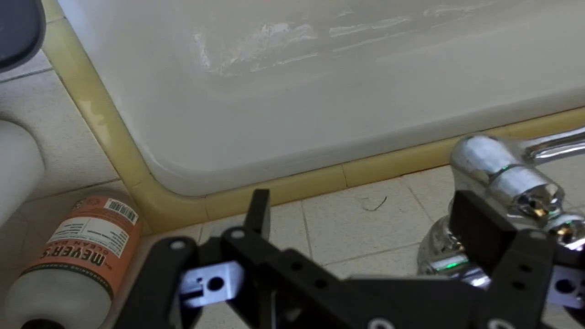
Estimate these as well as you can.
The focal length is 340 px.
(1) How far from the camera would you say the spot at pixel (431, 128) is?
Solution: 35.7 centimetres
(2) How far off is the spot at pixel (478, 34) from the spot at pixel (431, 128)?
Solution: 16.7 centimetres
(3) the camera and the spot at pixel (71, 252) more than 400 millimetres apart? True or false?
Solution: false
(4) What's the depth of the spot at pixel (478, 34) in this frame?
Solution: 42.4 centimetres
